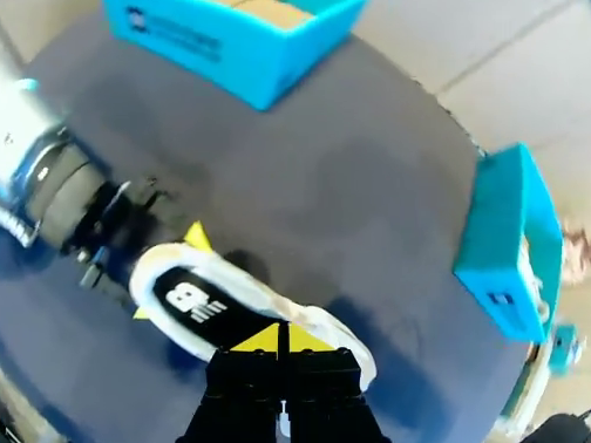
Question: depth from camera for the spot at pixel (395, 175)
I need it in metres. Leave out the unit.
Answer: 0.369

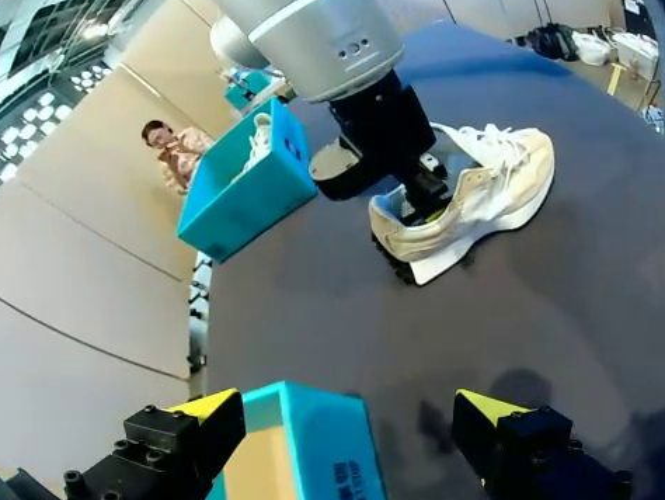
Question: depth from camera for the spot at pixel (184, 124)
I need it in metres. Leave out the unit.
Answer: 2.502

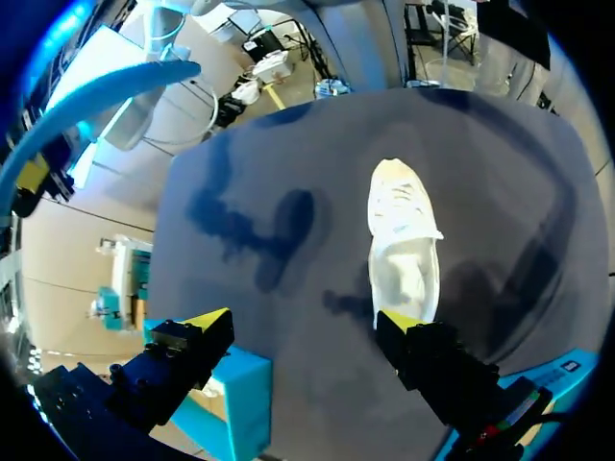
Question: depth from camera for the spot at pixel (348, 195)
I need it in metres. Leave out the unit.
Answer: 0.371

